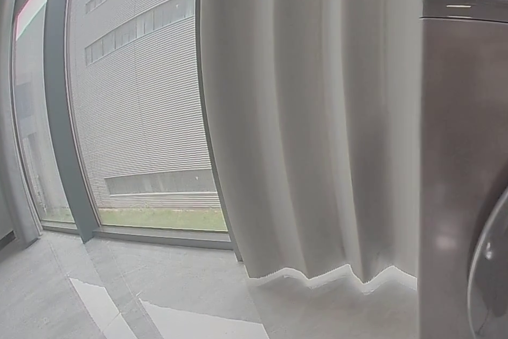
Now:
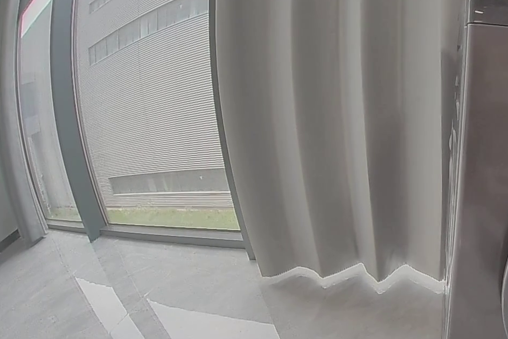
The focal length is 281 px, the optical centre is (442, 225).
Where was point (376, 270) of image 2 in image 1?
[361, 271]
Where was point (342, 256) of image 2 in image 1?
[328, 257]
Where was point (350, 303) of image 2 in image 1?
[336, 304]
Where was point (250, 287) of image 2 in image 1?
[238, 288]
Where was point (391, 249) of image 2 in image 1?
[377, 250]
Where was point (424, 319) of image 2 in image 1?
[409, 321]
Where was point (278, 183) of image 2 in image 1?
[264, 185]
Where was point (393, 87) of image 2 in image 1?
[376, 87]
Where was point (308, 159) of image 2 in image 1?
[292, 160]
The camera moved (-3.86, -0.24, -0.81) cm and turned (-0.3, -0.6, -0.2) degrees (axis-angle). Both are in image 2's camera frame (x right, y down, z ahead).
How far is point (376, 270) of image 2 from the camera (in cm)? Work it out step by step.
Match in image 1: (361, 271)
Lens distortion: small
Corrected for the turn = (361, 271) rotated by (0.3, 0.6, 0.2) degrees = (364, 269)
Disparity in x = 364 − 376 = -12 px
Pixels from centre = 364 − 442 = -78 px
Depth = (focal length × move right − pixels from centre × move ahead) ÷ disparity = (281 × (-3.86) − (-78) × (-0.81)) ÷ (-12) = (-1084.66 − 63.18) ÷ (-12) = -1147.84 ÷ (-12) = 95.7 cm
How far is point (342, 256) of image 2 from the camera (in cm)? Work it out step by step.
Match in image 1: (328, 257)
Lens distortion: too large to triangulate
Depth ≈ 99.2 cm
